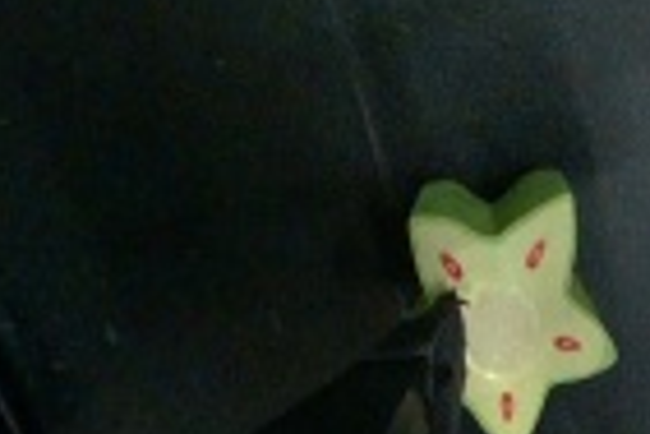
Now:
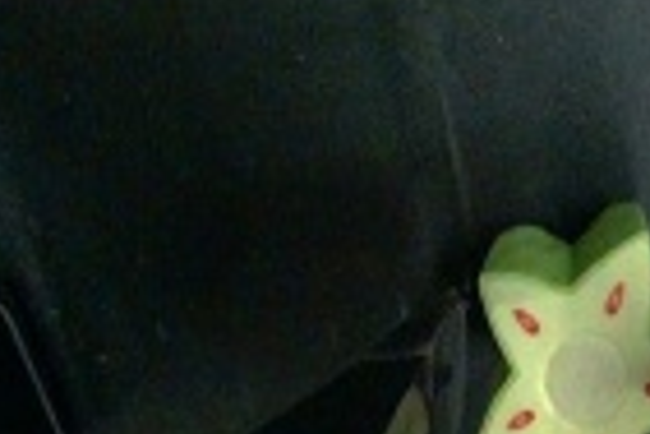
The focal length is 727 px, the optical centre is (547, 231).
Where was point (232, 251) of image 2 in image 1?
[172, 252]
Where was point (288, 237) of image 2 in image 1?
[223, 234]
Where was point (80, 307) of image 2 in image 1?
[33, 318]
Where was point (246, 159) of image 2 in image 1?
[178, 164]
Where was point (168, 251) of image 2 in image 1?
[111, 258]
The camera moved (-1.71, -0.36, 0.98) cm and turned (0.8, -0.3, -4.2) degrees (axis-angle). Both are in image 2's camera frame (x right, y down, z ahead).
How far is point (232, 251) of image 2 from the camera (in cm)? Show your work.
Same point in image 1: (172, 252)
Lens distortion: small
Without the rotation = (172, 252) rotated by (-0.8, 0.3, 4.2) degrees = (176, 235)
Disparity in x = 176 - 232 = -56 px
Pixels from centre = 176 - 547 = -371 px
Depth = (focal length × move right - pixels from centre × move ahead) / disparity = (727 × (-1.71) - (-371) × 0.98) / (-56) = (-1243.17 - (-363.58)) / (-56) = -879.59 / (-56) = 15.7 cm
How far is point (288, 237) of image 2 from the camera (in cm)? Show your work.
Same point in image 1: (223, 234)
Lens distortion: small
Without the rotation = (223, 234) rotated by (-0.8, 0.3, 4.2) degrees = (228, 221)
Disparity in x = 228 - 288 = -60 px
Pixels from centre = 228 - 547 = -319 px
Depth = (focal length × move right - pixels from centre × move ahead) / disparity = (727 × (-1.71) - (-319) × 0.98) / (-60) = (-1243.17 - (-312.62)) / (-60) = -930.55 / (-60) = 15.5 cm
